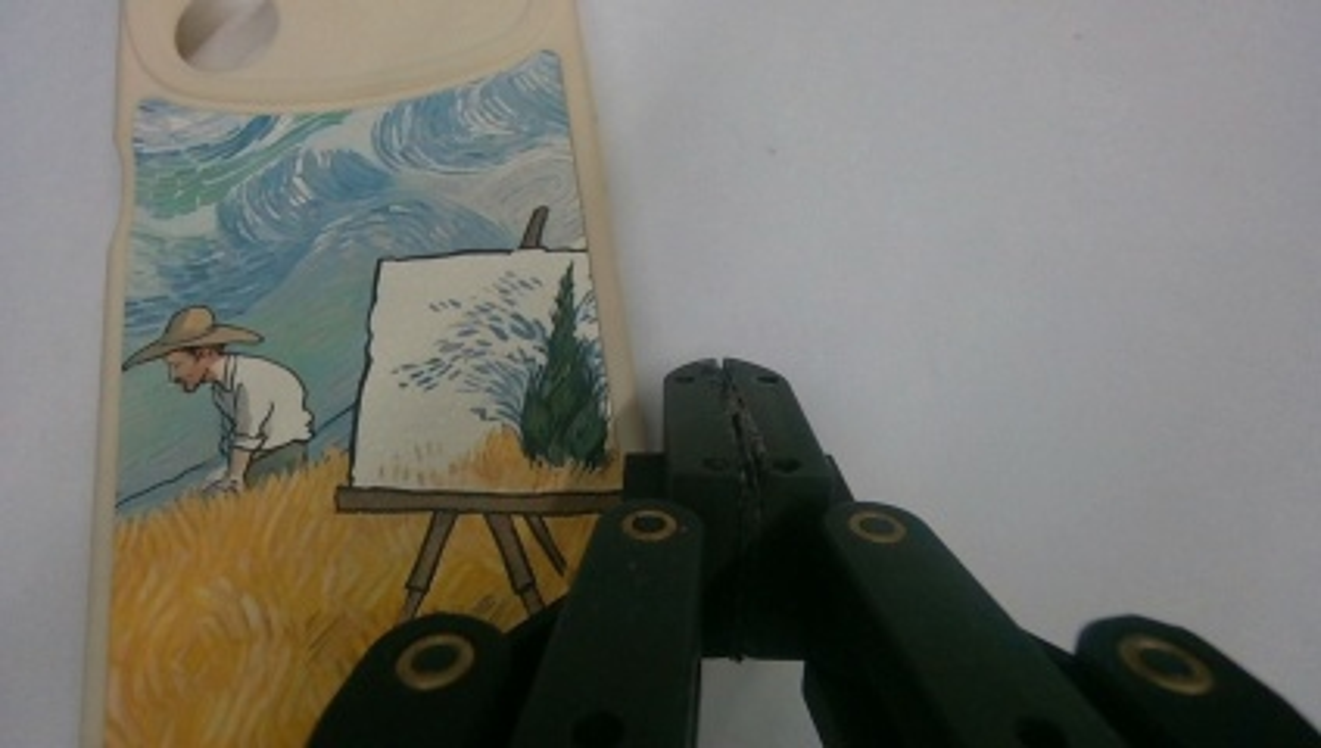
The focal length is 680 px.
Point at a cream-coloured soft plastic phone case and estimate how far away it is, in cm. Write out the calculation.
Location: (369, 412)
Edge pixels: (107, 372), (630, 372)
Apparent size = 630 - 107 = 523 px
True size ≈ 8.7 cm
Distance from the camera = focal length * true size / apparent size = 680 * 8.7 / 523 = 11.3 cm
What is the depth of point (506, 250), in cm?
12.0
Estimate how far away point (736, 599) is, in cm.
7.7
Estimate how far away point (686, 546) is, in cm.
6.6
